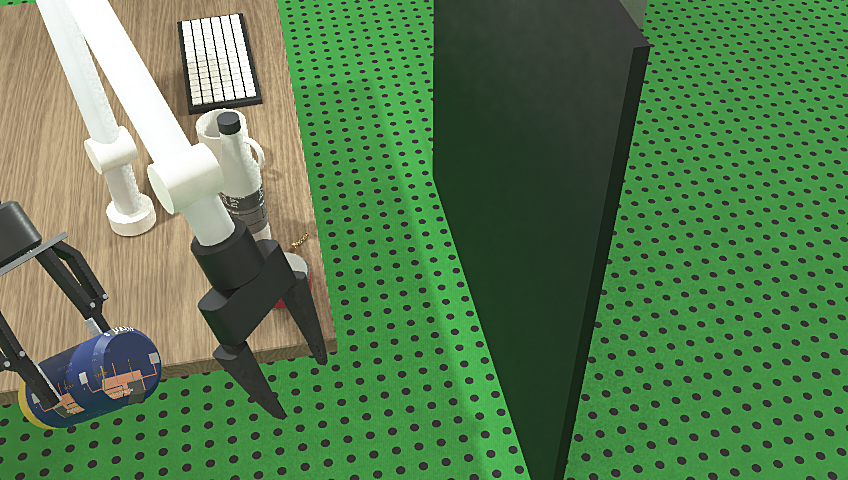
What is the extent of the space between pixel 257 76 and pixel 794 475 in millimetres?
1308

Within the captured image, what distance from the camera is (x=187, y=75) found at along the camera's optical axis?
1.66 metres

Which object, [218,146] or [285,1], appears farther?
[285,1]

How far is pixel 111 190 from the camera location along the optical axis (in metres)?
1.34

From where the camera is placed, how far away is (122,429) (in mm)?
1885

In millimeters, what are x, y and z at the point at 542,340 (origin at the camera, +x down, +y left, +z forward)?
(172, -203, 1551)

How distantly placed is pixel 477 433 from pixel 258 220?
78.6 centimetres

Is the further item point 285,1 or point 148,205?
point 285,1

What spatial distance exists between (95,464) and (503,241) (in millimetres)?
935

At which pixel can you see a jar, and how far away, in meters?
[95,378], 0.705 meters

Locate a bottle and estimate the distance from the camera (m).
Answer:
(241,178), 1.257 m

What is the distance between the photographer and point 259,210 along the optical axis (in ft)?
4.30

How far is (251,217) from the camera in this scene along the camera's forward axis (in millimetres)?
1307

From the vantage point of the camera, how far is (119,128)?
1299 mm

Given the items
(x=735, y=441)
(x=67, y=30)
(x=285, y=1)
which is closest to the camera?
(x=67, y=30)

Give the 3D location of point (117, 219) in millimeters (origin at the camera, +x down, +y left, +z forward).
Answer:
(-31, 461, 1361)

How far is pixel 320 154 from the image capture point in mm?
2522

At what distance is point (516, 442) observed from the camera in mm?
1860

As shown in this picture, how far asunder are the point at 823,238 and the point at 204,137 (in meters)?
1.61
